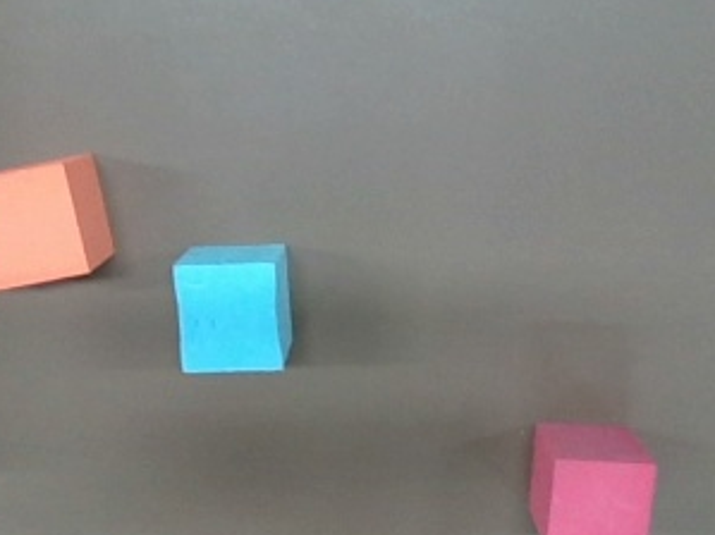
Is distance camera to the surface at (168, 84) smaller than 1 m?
yep
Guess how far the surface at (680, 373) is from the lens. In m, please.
0.58 m
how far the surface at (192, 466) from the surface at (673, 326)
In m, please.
0.32 m
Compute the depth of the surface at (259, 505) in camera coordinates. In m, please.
0.60 m
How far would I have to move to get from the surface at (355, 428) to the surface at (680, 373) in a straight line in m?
0.21 m
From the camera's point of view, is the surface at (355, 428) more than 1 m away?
nope
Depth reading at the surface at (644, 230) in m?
0.56 m
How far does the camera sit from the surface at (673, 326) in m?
0.58 m
